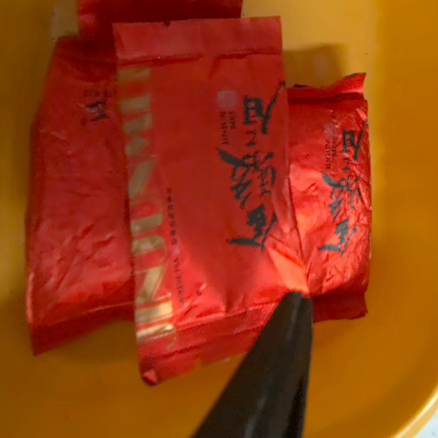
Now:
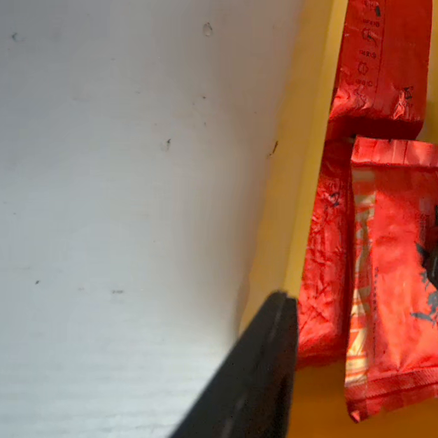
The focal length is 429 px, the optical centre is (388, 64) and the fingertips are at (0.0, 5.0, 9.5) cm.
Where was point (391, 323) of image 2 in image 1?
[200, 256]
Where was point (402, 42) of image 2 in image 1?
out of view
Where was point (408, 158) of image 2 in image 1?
[200, 43]
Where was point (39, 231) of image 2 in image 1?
out of view
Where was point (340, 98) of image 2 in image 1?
out of view
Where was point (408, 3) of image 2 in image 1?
out of view
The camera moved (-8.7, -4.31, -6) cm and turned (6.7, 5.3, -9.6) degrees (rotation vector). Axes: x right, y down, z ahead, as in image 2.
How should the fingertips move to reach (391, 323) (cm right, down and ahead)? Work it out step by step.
In image 1: (200, 256)
Lens distortion: small
With the camera's turn undone = (200, 256) rotated by (-6.7, -5.3, 9.6) degrees = (99, 289)
Disparity in x = 99 - 391 = -292 px
Pixels from centre = 99 - 388 = -289 px
Depth = (focal length * move right - pixels from centre * move ahead) / disparity = (429 * (-8.7) - (-289) * (-6)) / (-292) = (-3732.3 - 1734) / (-292) = -5466.3 / (-292) = 18.7 cm
Right of the camera ≈ 0.1 cm
Down from the camera ≈ 10.6 cm
From the fingertips = (right, down, depth) - fingertips = (0.1, 10.6, 18.7) - (0.0, 5.0, 9.5) = (0.1, 5.6, 9.2) cm
Between the fingers? no
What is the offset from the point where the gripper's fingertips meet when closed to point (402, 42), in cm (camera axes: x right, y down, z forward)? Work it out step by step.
In image 1: out of view, so can't triangulate
Depth ≈ 21.7 cm
Right of the camera = (x - centre x) * depth / focal length = (402 - 388) * 21.7 / 429 = 0.7 cm
Down from the camera = (y - centre y) * depth / focal length = (42 - 64) * 21.7 / 429 = -1.1 cm
From the fingertips = (right, down, depth) - fingertips = (0.7, -1.1, 21.7) - (0.0, 5.0, 9.5) = (0.7, -6.1, 12.2) cm
Between the fingers? no
